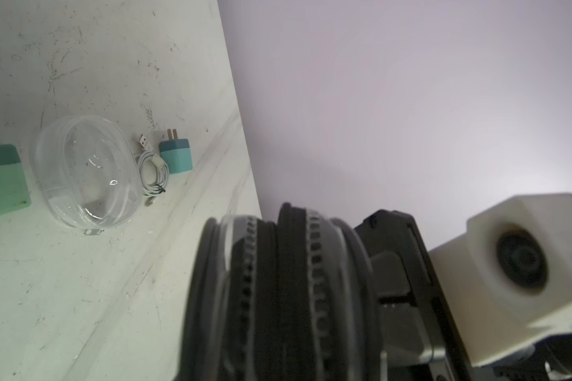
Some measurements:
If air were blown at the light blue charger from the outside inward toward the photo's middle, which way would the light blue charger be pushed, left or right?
Right.
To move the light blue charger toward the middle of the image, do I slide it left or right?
Right.
